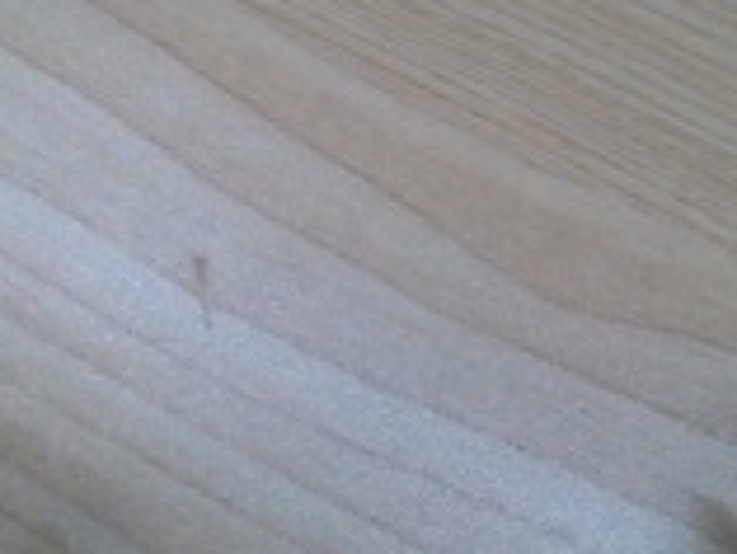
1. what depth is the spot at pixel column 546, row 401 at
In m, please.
It's roughly 0.114 m from the lens.
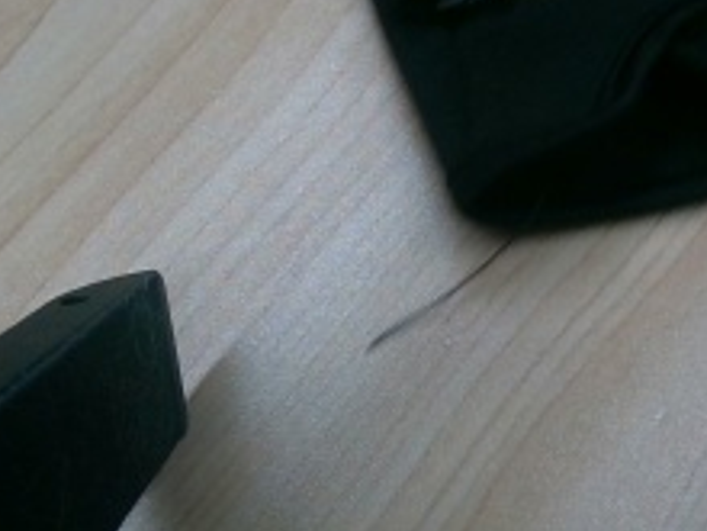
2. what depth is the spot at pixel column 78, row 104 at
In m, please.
It's roughly 0.127 m from the lens.
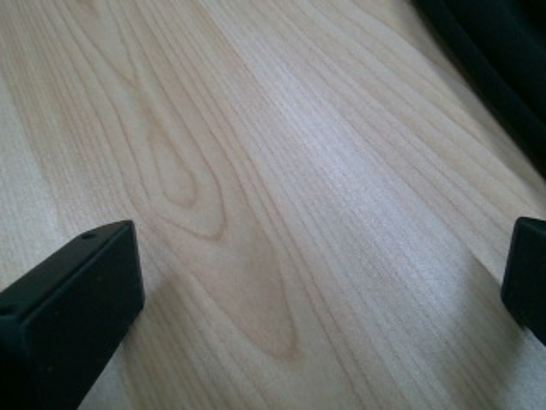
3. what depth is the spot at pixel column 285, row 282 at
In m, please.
It's roughly 0.097 m from the lens.
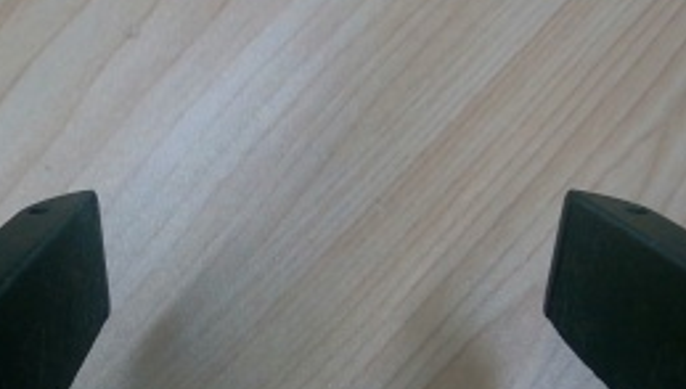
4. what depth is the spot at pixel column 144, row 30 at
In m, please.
It's roughly 0.142 m from the lens.
